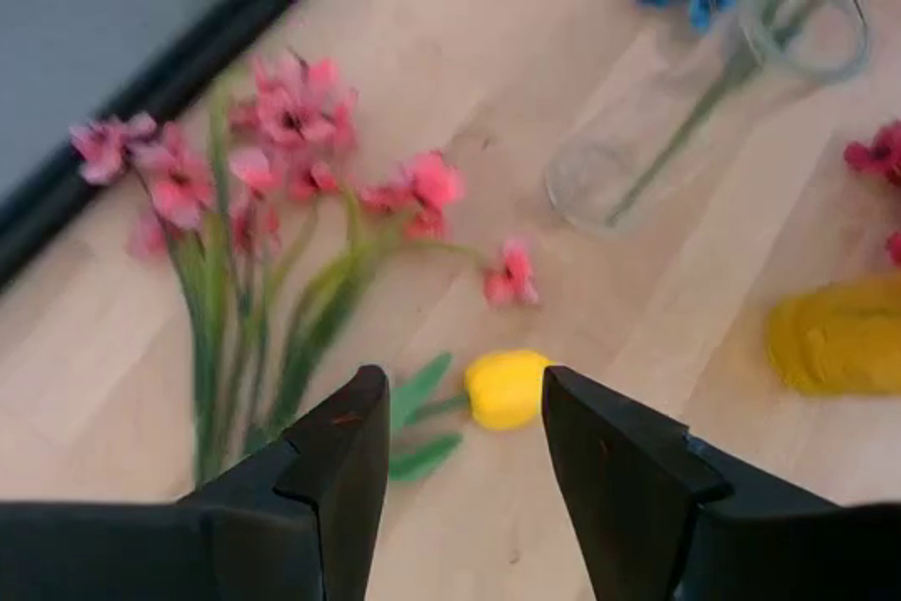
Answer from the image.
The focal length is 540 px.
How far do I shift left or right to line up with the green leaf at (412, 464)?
left 0.014 m

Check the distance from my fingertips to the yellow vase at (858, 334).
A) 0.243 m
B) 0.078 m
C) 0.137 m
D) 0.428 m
A)

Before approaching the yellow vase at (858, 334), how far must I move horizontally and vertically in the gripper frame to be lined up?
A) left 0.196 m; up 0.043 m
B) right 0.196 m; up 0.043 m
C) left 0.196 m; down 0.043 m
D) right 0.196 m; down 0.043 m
D)

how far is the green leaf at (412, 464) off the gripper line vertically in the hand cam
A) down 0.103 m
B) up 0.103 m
A)

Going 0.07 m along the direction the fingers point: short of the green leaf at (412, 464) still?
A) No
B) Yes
B)

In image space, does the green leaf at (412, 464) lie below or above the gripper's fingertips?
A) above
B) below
B)

